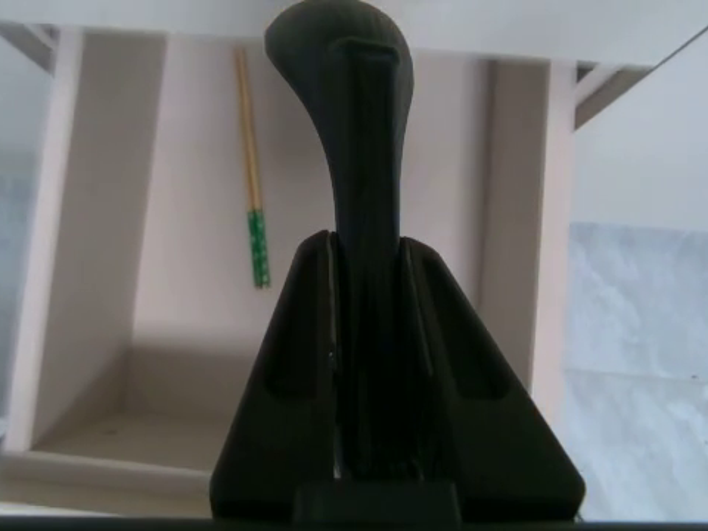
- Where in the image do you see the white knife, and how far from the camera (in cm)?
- I can't answer that: there isn't a white knife in the photo.
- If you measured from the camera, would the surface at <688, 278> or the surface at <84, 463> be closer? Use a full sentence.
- Of the surface at <688, 278> and the surface at <84, 463>, the one in front from the camera's view is the surface at <84, 463>.
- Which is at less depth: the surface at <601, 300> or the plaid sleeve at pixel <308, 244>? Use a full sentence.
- I'd need a view that shows the plaid sleeve, and this one doesn't.
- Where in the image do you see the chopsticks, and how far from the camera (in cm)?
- <251, 176>, 47.1 cm
